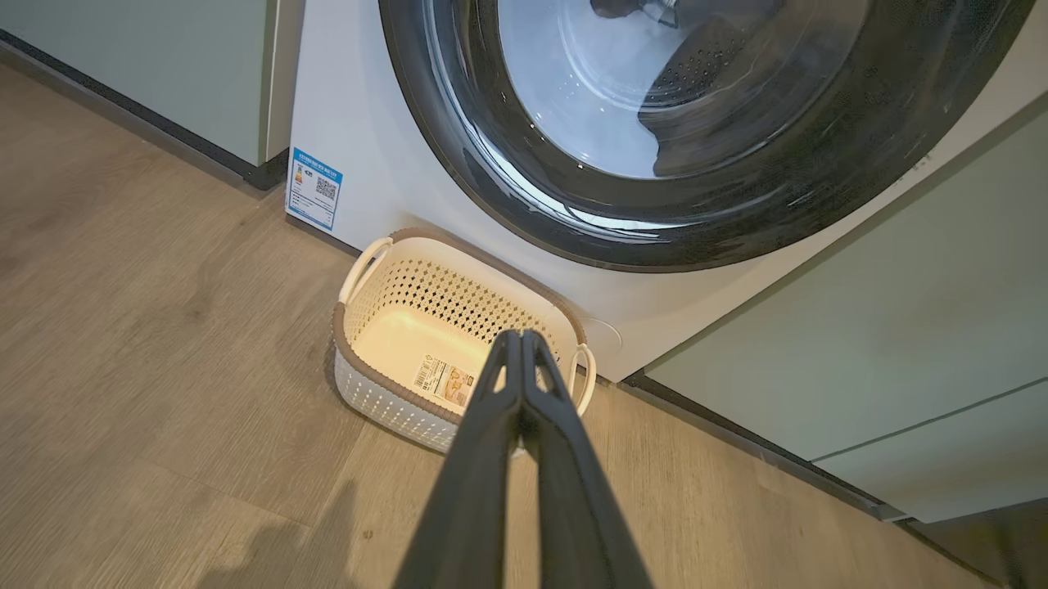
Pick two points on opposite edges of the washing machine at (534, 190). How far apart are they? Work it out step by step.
Physical size: about 71.6 cm
Edges: (287, 190), (906, 190)
Size in pixels = 906 - 287 = 619 px
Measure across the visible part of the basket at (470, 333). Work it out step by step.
Physical size: about 24.6 cm
Edges: (417, 441), (505, 264)
Size in pixels = sqrt((505 - 417)^2 + (441 - 264)^2) = 198 px
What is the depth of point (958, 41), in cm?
26.0
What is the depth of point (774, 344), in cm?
54.3
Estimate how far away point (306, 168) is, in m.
0.517
